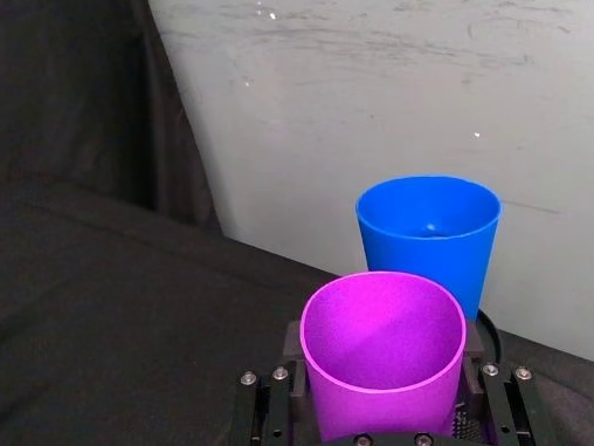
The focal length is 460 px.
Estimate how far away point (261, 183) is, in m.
0.891
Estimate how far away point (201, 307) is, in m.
0.419
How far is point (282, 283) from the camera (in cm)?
43.8
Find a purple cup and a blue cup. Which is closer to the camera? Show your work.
Purple cup: pixel (380, 334), depth ~ 16.2 cm
Blue cup: pixel (427, 226), depth ~ 23.0 cm
Compare the depths: 16.2 < 23.0
Answer: purple cup
